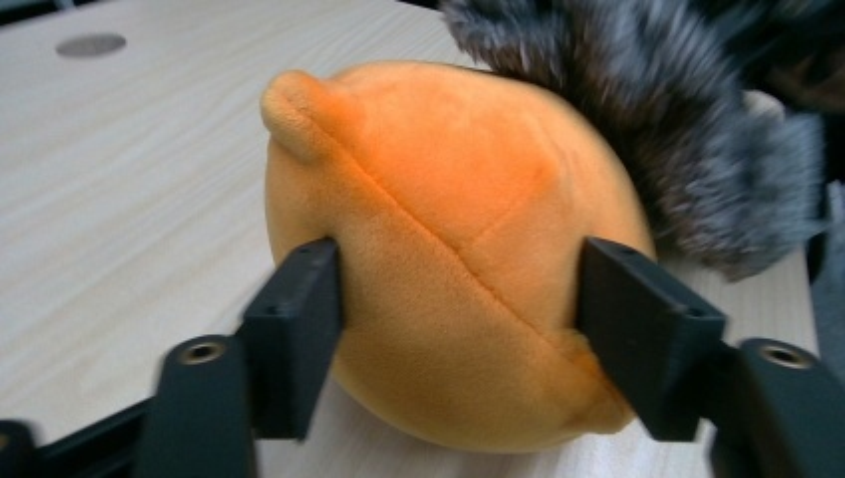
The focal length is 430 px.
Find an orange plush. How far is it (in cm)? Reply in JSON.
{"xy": [439, 164], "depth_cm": 8.6}
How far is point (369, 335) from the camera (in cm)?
9.2
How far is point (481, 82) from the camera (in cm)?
9.6
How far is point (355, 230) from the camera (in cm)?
8.8
